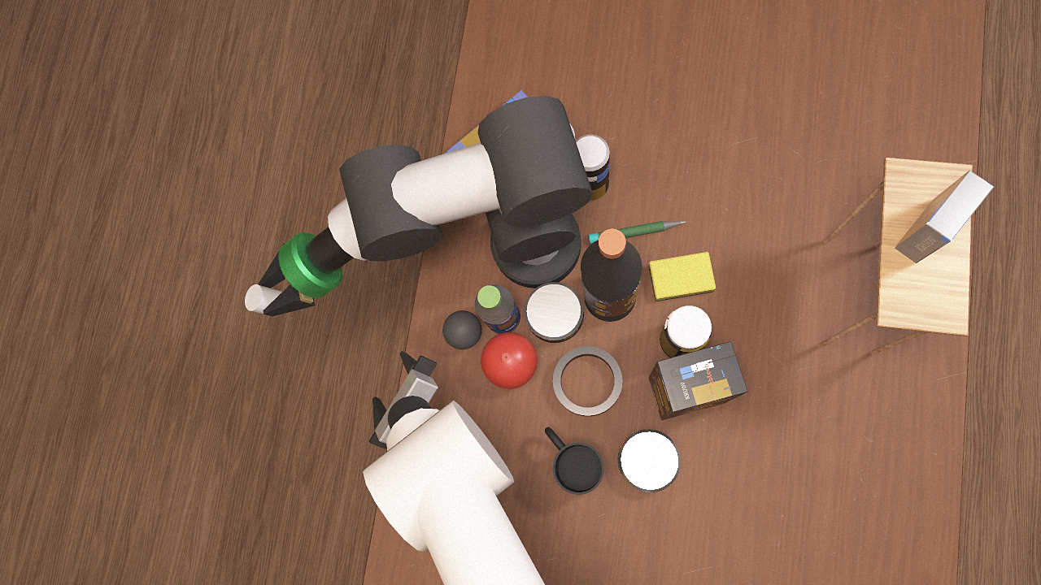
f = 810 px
So which is further, the point at (202, 28) or the point at (842, 223)?
=> The point at (202, 28).
camera to the box located at (697, 380) distance pls
=> Around 96.4 cm.
Next: depth of the point at (130, 51) minus depth of the point at (729, 469).
=> Around 100.2 cm.
For this image, determine the depth of the marker located at (640, 229).
=> Around 119.1 cm.
distance camera the point at (689, 290)
=> Around 115.6 cm.
What depth does the camera see the sponge located at (681, 276) at?
=> Around 116.1 cm.
What is the distance between the box located at (697, 380) and the marker located at (640, 229), measured point to point?
=> Around 30.3 cm.
